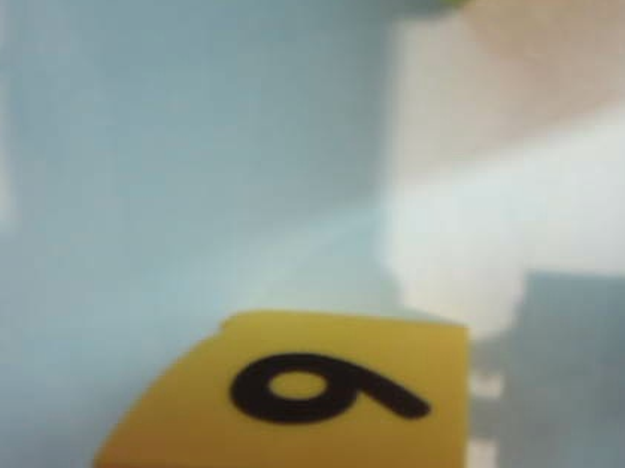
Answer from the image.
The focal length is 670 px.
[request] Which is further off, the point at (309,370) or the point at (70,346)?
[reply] point at (70,346)
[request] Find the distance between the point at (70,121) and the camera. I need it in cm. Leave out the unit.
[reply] 13.2
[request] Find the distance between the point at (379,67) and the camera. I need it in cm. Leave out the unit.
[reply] 11.6
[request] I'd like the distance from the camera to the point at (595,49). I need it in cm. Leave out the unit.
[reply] 10.8
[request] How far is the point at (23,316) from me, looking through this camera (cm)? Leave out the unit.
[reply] 14.9
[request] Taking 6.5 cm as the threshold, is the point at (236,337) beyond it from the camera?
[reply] Yes.
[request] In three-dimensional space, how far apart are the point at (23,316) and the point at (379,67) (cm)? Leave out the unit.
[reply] 9.2
